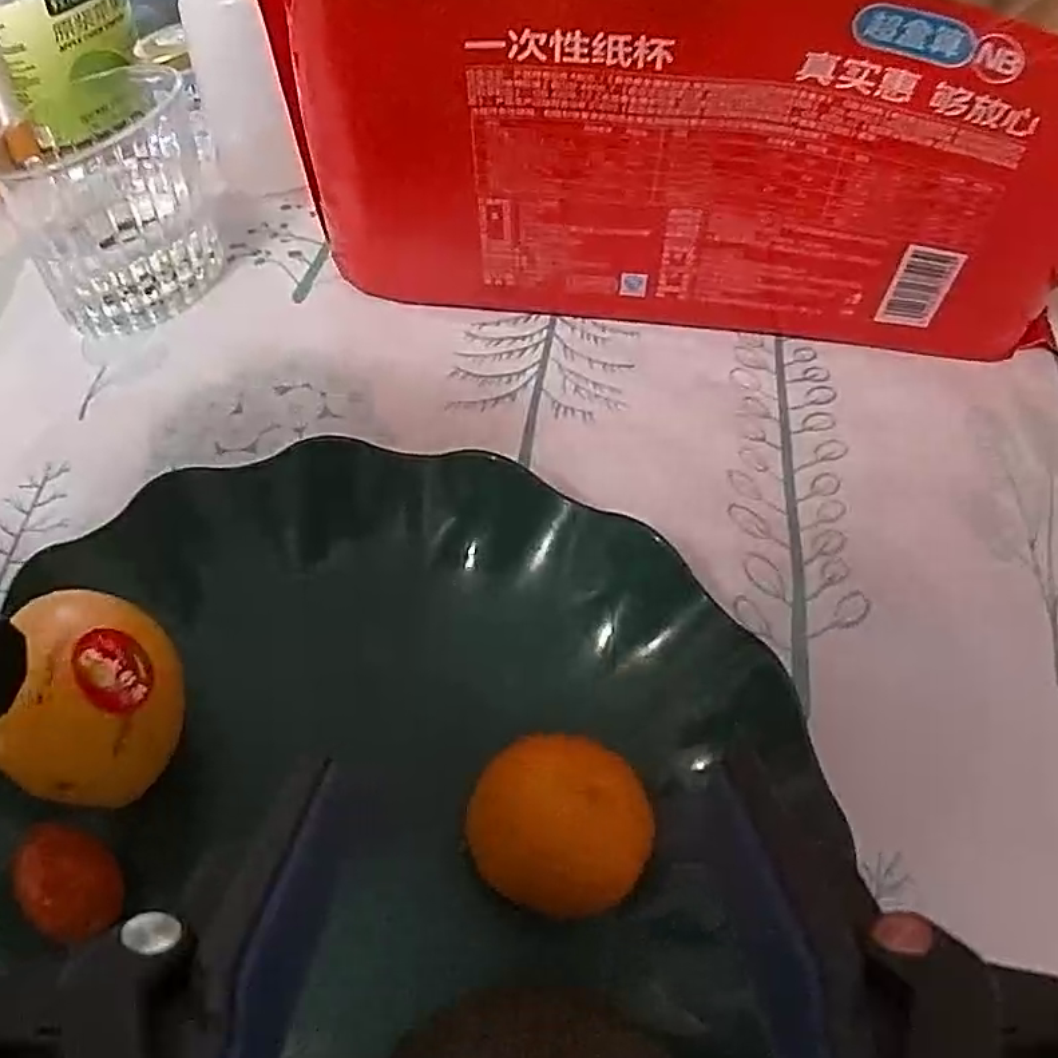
> If the image were mirrored left-to-right, which side would the orange at (562, 820) be on relative to the yellow fruit at (94, 717), left or right? Return JSON.
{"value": "left"}
> If you stood facing the lens, would the yellow fruit at (94, 717) be on your right compared to the orange at (562, 820)? Return JSON.
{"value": "yes"}
